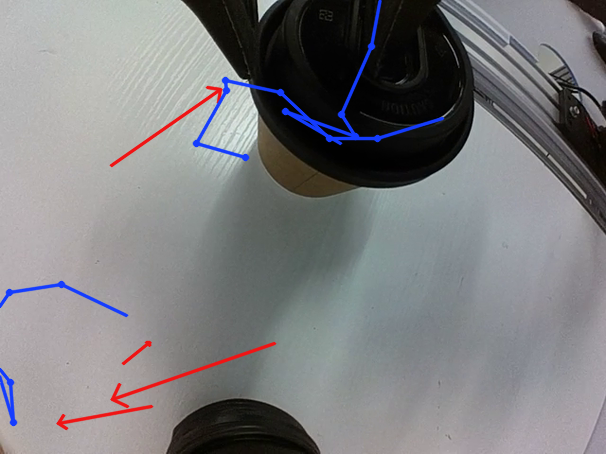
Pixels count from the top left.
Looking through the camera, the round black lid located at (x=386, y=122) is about 90 millimetres away.
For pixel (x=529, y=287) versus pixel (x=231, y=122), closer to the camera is pixel (x=231, y=122).
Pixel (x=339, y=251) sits 196 millimetres from the camera.
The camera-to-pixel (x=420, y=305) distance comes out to 208 millimetres.
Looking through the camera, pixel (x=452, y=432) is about 204 millimetres away.
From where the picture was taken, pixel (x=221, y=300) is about 174 millimetres away.
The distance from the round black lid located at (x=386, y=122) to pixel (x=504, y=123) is 242 millimetres.
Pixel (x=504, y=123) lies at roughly 258 millimetres from the camera.
